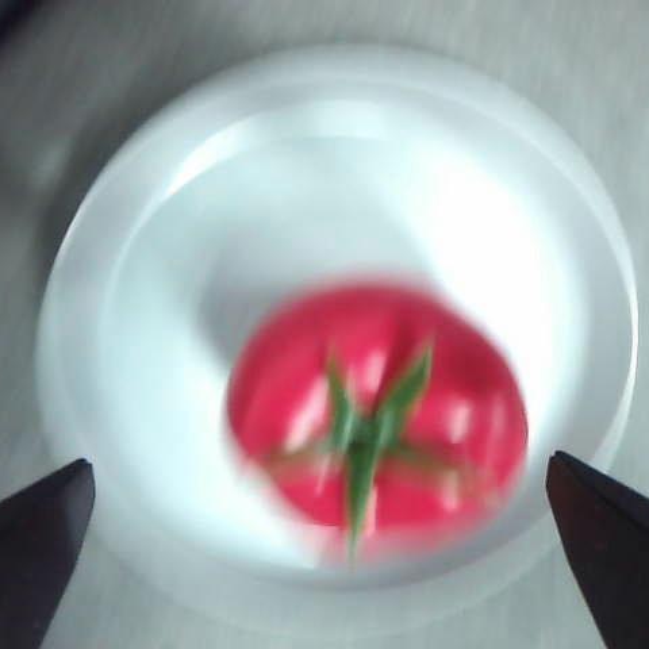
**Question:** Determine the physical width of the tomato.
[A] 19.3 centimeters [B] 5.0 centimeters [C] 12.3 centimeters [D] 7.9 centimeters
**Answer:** D

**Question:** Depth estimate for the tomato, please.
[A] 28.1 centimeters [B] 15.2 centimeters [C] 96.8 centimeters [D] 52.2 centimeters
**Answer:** B

